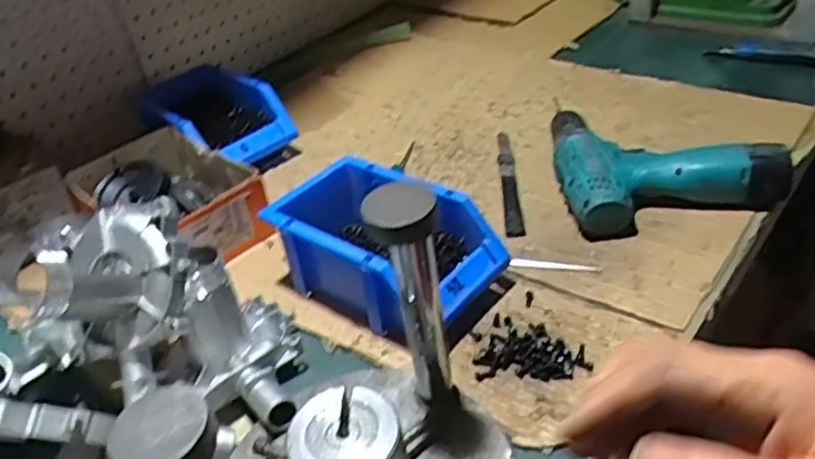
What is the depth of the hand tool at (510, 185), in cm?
67.0
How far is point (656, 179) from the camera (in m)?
0.63
